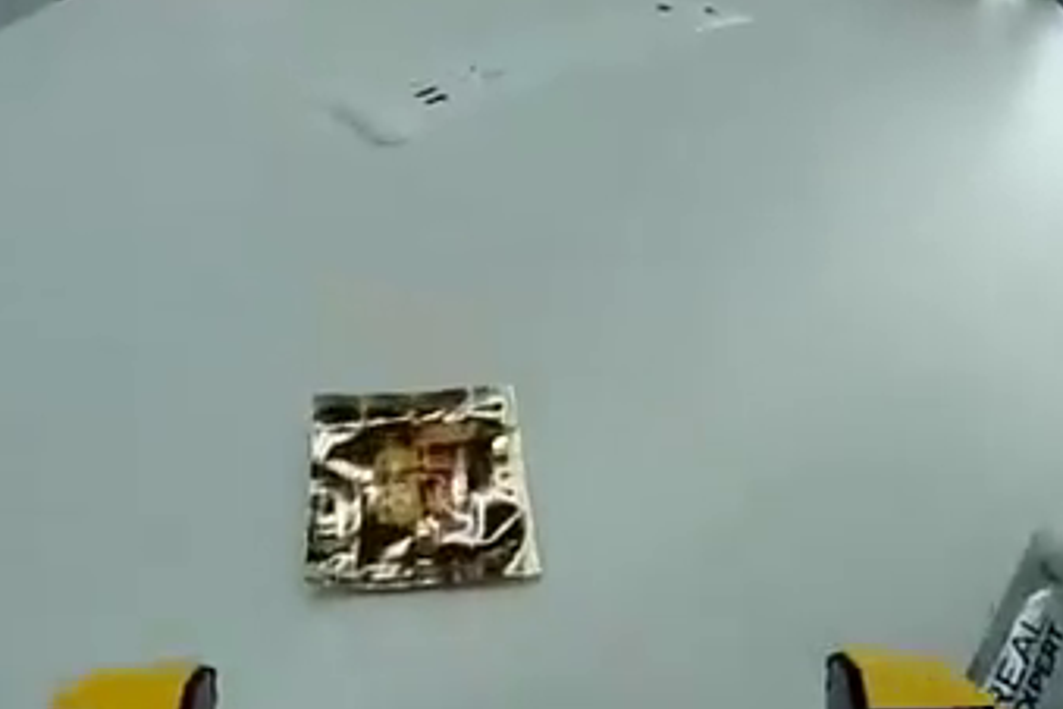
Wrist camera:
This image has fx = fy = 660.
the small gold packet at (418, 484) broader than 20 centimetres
No
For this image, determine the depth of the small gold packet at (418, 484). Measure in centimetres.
Estimated at 19.2 centimetres.
